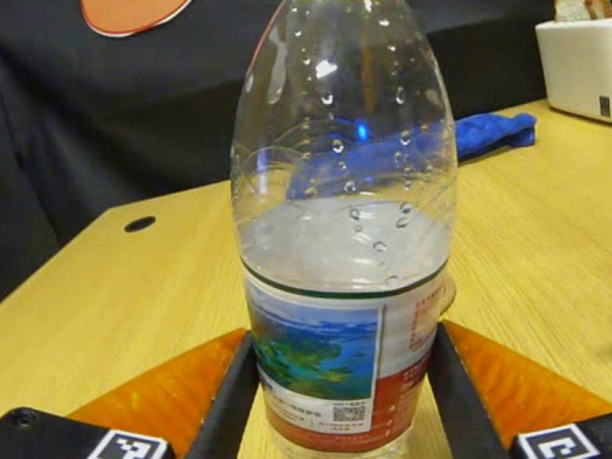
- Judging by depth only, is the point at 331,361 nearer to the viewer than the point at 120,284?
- yes
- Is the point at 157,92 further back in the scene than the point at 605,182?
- yes
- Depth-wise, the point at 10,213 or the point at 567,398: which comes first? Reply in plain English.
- Of the point at 10,213 and the point at 567,398, the one in front from the camera's view is the point at 567,398.
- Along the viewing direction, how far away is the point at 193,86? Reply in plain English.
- Looking through the camera, the point at 193,86 is about 645 millimetres away.
